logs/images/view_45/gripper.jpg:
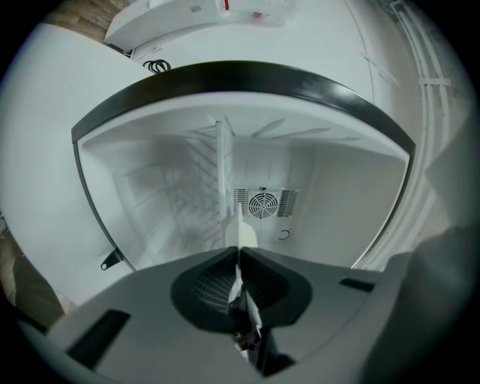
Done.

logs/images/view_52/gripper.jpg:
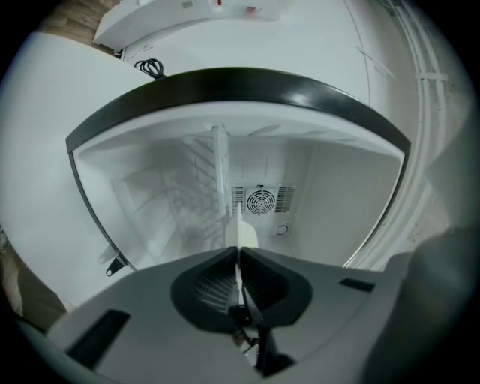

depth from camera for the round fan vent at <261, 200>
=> That's 0.307 meters.
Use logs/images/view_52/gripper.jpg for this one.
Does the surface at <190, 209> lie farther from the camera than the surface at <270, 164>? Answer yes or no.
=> Yes.
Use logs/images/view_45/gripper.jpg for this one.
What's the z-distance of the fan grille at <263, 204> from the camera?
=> It's 0.302 meters away.
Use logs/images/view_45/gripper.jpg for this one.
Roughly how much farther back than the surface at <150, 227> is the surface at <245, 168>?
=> Approximately 0.080 meters.
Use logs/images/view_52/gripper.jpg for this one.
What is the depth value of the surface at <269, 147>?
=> About 0.256 meters.
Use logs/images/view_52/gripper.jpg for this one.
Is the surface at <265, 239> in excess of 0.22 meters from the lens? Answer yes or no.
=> Yes.
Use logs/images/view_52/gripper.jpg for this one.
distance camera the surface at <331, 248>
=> Depth: 0.197 meters.
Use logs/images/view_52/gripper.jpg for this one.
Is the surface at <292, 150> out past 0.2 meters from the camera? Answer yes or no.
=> Yes.
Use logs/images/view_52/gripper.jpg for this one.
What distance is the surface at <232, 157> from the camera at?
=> About 0.265 meters.
